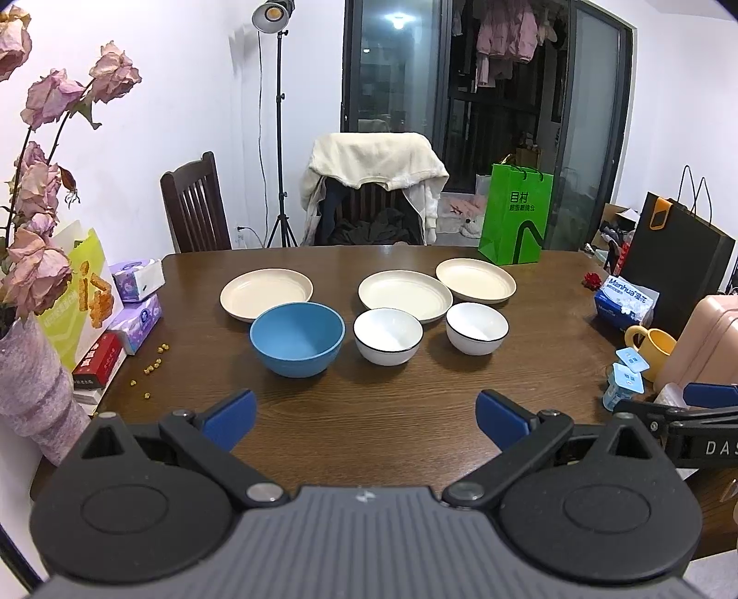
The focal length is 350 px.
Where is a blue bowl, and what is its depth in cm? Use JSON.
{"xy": [295, 340], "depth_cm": 59.2}
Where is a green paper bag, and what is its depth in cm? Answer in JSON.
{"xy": [513, 231], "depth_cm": 87.5}
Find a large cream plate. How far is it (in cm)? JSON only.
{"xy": [411, 292], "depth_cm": 75.8}
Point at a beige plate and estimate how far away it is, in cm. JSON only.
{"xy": [252, 294], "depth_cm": 73.3}
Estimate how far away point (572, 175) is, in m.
2.356
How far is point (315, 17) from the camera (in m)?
1.460
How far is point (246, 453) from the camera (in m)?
0.414
